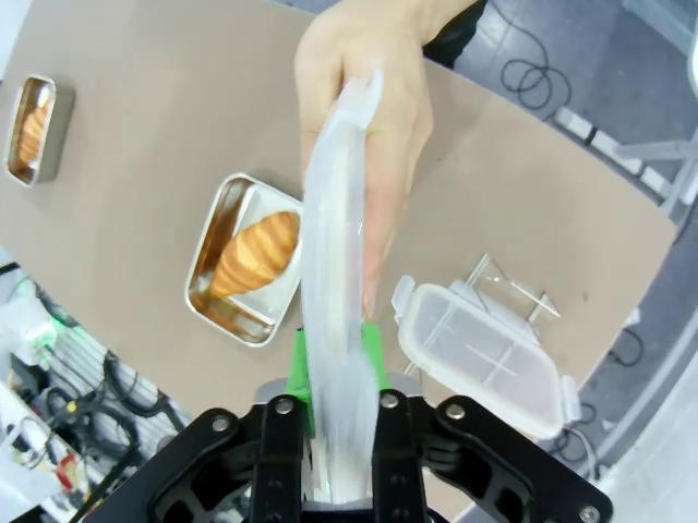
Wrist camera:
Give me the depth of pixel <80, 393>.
about 0.875 metres
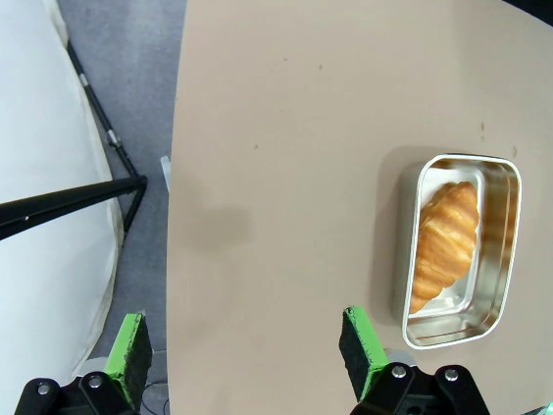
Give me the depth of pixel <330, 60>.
about 0.315 metres
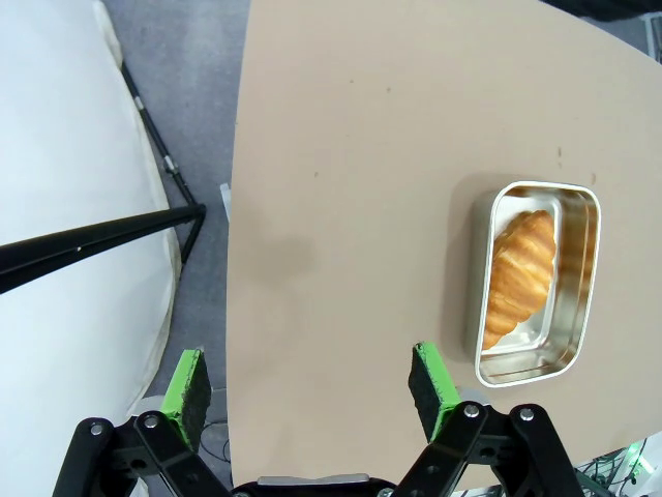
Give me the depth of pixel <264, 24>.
about 0.288 metres
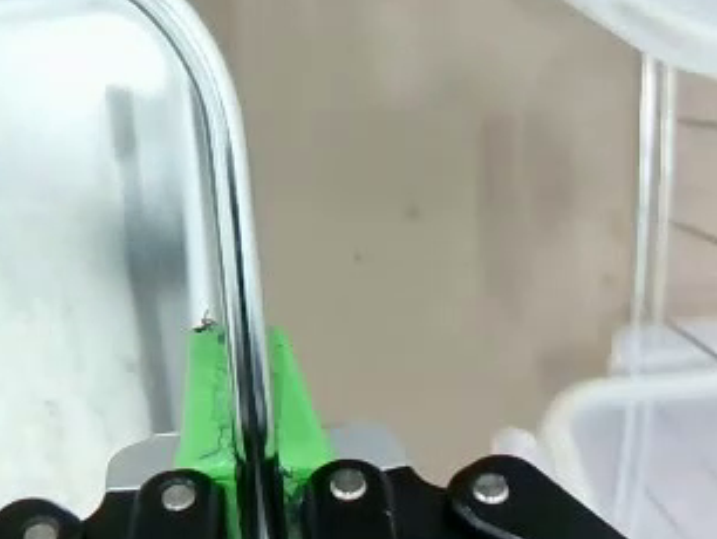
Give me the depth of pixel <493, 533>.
about 0.099 metres
